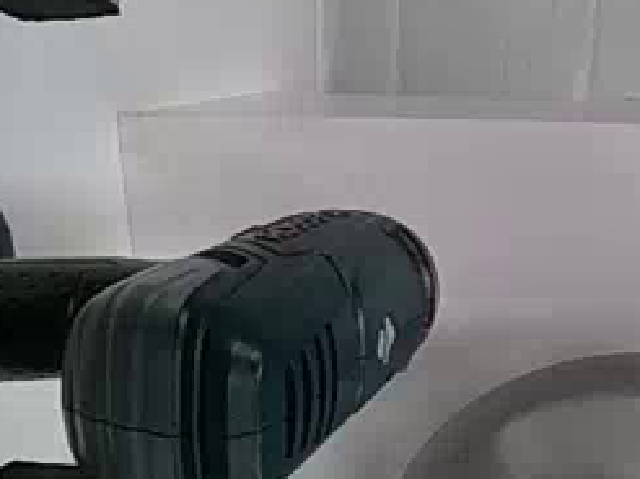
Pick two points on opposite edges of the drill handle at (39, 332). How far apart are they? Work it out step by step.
Real size ≈ 2.7 cm
Endpoints: (38, 261), (40, 377)
Size in the image = sqrt((40 - 38)^2 + (377 - 261)^2) = 116 px
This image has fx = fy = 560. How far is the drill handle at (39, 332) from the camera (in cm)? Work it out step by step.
Distance from the camera = focal length * real size / size in the image = 560 * 2.7 / 116 = 13.0 cm
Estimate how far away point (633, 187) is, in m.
0.30
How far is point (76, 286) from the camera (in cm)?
12.9
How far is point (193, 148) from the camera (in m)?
0.31
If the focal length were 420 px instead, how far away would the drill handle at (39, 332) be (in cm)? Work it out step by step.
Distance from the camera = focal length * real size / size in the image = 420 * 2.7 / 116 = 9.8 cm
